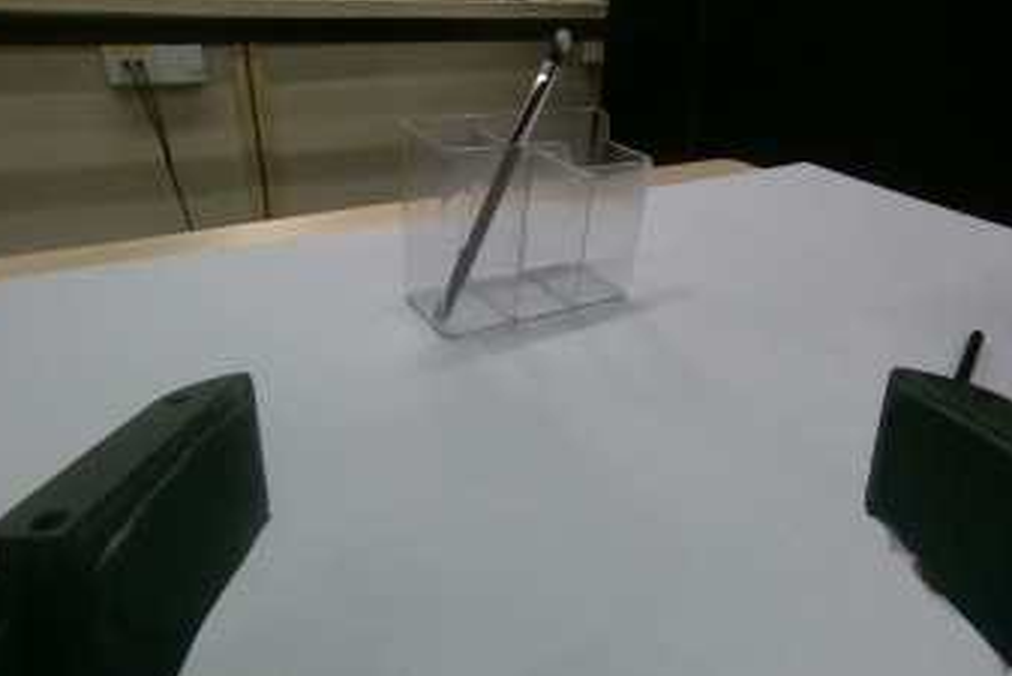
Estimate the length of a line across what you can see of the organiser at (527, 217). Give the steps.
Real size ≈ 13.3 cm
Edge pixels: (403, 228), (640, 216)
Size in the image = √((640 − 403)² + (228 − 216)²) = 237 px
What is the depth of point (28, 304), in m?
0.350
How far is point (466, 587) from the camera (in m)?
0.214
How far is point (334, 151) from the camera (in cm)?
153.5
